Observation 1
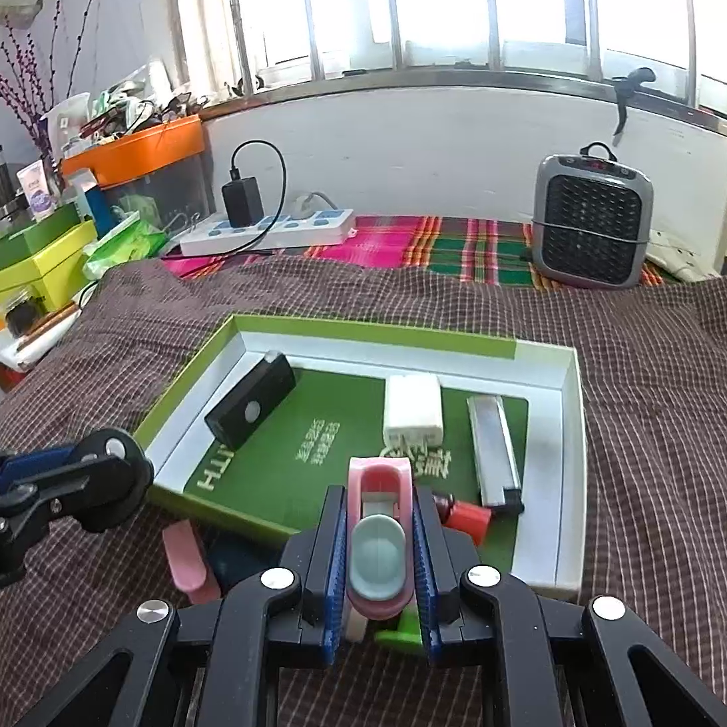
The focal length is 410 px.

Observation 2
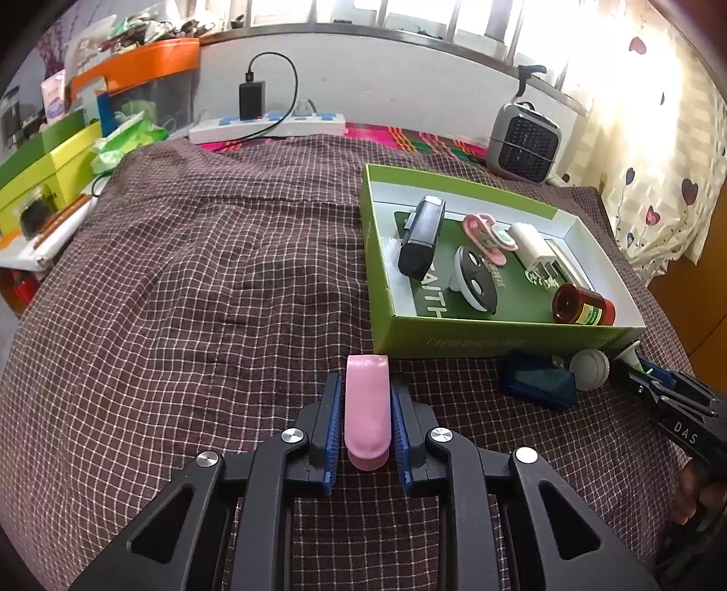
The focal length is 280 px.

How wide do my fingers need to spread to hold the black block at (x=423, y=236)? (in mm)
Close to 20mm.

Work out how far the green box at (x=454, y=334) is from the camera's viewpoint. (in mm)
Close to 120mm.

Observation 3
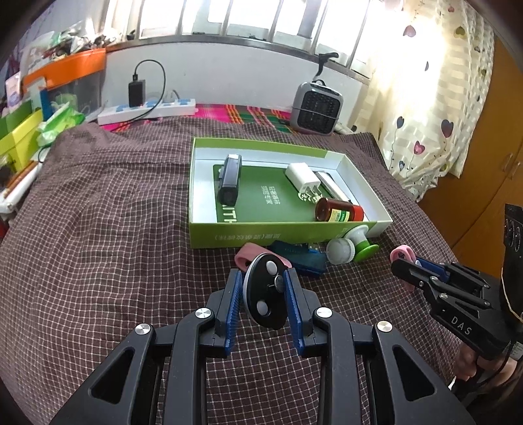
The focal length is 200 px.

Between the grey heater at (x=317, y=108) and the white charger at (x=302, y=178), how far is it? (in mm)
Looks like 272mm.

